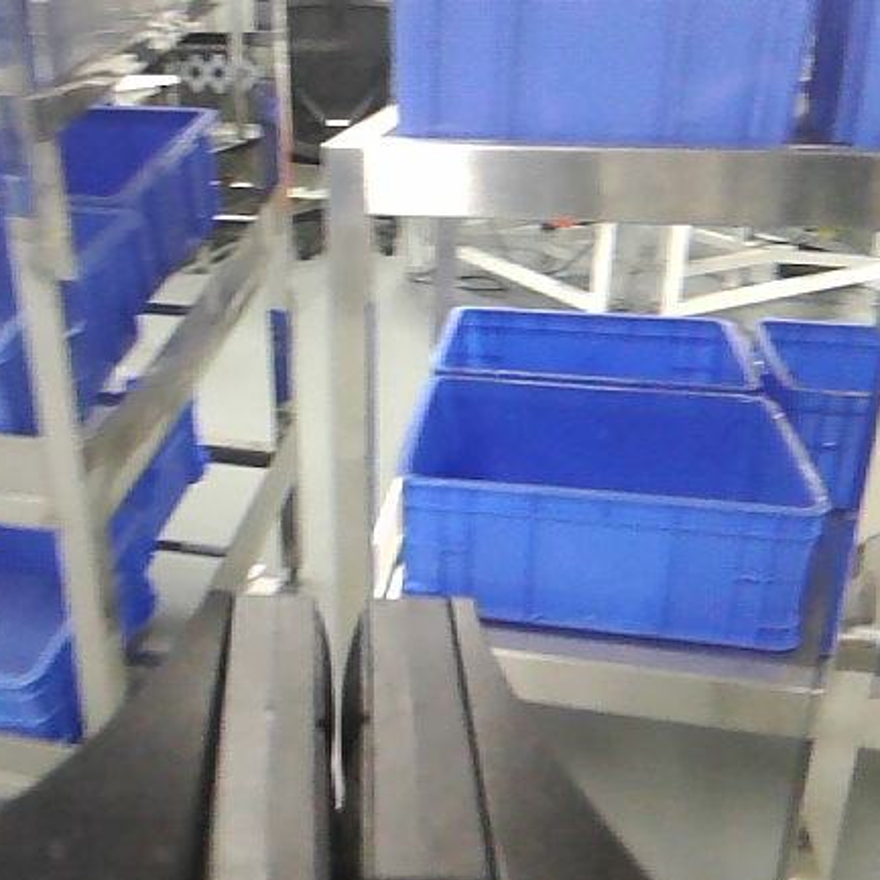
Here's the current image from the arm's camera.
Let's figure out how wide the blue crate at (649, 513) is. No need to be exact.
Looks like 16 inches.
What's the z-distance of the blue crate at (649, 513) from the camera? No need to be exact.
Looks like 40 inches.
